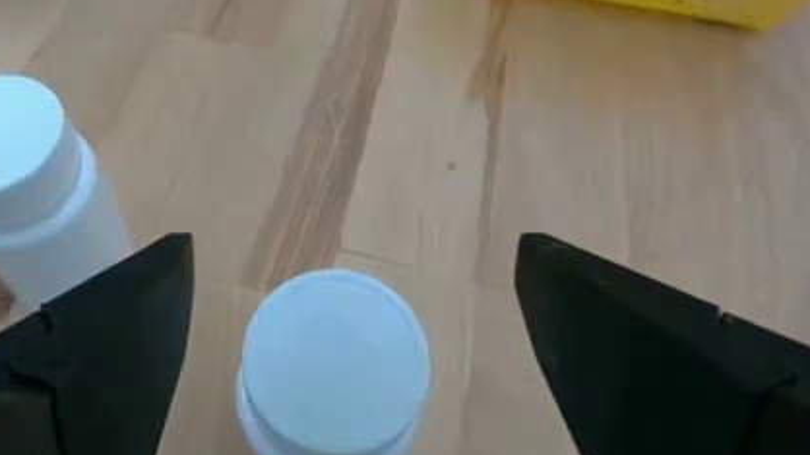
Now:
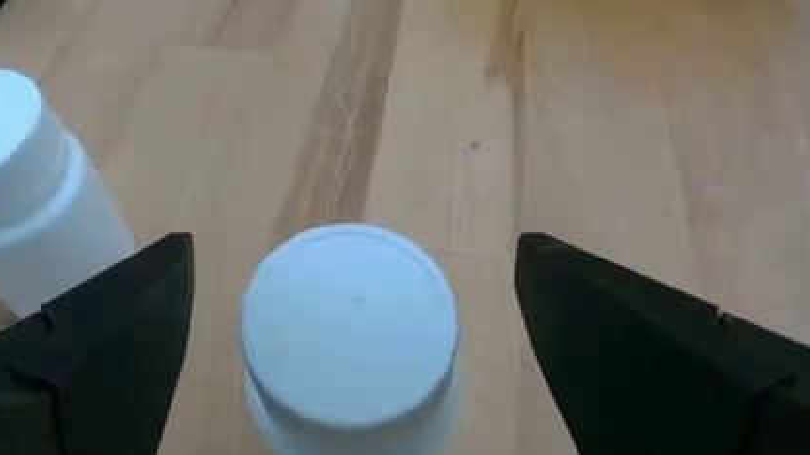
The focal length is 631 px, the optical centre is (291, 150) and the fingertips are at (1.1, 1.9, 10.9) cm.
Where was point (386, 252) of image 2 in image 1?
[371, 299]
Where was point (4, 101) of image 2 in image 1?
[26, 113]
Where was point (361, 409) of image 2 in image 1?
[343, 438]
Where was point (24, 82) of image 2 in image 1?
[44, 92]
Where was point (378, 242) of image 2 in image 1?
[365, 290]
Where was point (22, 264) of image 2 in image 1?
[31, 259]
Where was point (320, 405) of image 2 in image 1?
[310, 434]
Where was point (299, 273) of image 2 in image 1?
[297, 315]
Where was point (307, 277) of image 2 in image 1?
[303, 320]
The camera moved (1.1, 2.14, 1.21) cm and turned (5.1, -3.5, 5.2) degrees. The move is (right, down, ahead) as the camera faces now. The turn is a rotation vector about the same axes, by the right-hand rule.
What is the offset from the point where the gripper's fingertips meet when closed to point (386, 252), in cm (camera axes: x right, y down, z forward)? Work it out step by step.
In image 1: (371, 299)
Lens distortion: small
With the camera's turn undone = (371, 299) rotated by (-5.1, 3.5, -5.2) degrees = (429, 352)
Disparity in y = 352 - 252 = 100 px
Pixels from centre = 352 - 150 = 202 px
Depth = (focal length · move down - pixels from centre · move ahead) / disparity = (631 · 2.14 - 202 · 1.21) / 100 = (1350.34 - 244.42) / 100 = 1105.92 / 100 = 11.1 cm
Right of the camera = (x - centre x) · depth / focal length = (386 - 291) · 11.1 / 631 = 1.7 cm
Down from the camera = (y - centre y) · depth / focal length = (252 - 150) · 11.1 / 631 = 1.8 cm
From the fingertips = (right, down, depth) - fingertips = (1.7, 1.8, 11.1) - (1.1, 1.9, 10.9) = (0.6, -0.1, 0.2) cm
Is that point where the fingertips would close? yes
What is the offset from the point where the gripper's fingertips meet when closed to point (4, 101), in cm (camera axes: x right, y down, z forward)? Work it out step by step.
In image 1: (26, 113)
Lens distortion: small
With the camera's turn undone = (26, 113) rotated by (-5.1, 3.5, -5.2) degrees = (70, 191)
Disparity in y = 191 - 101 = 90 px
Pixels from centre = 191 - 150 = 41 px
Depth = (focal length · move down - pixels from centre · move ahead) / disparity = (631 · 2.14 - 41 · 1.21) / 90 = (1350.34 - 49.61) / 90 = 1300.73 / 90 = 14.5 cm
Right of the camera = (x - centre x) · depth / focal length = (4 - 291) · 14.5 / 631 = -6.6 cm
Down from the camera = (y - centre y) · depth / focal length = (101 - 150) · 14.5 / 631 = -1.1 cm
From the fingertips = (right, down, depth) - fingertips = (-6.6, -1.1, 14.5) - (1.1, 1.9, 10.9) = (-7.7, -3.0, 3.6) cm
Is that point where the fingertips would close? no
